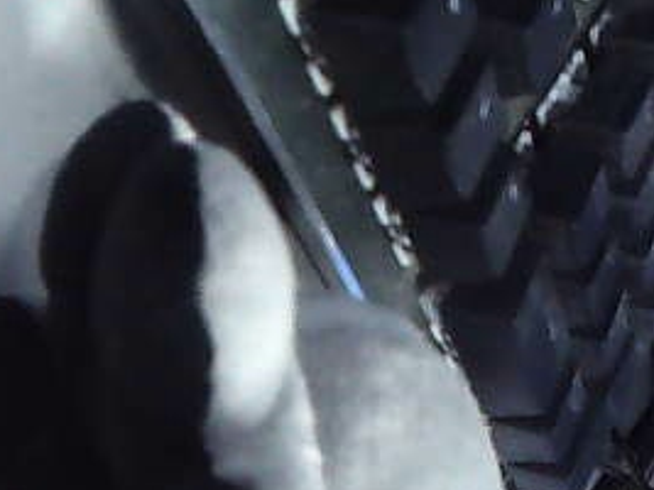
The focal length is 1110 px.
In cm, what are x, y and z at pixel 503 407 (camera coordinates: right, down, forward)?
(3.0, 2.8, 19.1)

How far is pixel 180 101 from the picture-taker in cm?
15.2

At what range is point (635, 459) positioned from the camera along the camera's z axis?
0.38 meters

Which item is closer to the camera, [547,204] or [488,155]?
[488,155]

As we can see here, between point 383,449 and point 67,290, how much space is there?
0.03 m

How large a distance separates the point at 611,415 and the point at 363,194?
10.6cm

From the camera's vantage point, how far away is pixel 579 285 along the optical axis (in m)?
0.19

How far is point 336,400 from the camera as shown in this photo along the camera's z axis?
0.11 m

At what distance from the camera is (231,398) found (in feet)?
0.30

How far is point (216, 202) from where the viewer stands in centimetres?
9.3

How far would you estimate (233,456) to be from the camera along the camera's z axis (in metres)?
0.09

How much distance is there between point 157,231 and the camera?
0.09 m

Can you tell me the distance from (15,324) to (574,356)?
0.11 meters

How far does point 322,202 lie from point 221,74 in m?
0.03

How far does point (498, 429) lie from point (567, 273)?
3.3 centimetres

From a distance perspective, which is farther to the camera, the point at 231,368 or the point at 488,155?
the point at 488,155

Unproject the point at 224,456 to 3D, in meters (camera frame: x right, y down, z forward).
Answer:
(-0.008, 0.017, 0.092)

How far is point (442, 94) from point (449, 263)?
0.100ft

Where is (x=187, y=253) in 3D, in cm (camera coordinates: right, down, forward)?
(-1.1, 0.1, 9.1)

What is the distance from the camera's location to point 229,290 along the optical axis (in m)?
0.09

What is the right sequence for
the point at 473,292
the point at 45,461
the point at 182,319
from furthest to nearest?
the point at 473,292
the point at 45,461
the point at 182,319

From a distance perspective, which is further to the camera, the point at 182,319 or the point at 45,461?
the point at 45,461

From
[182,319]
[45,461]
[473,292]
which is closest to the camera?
[182,319]
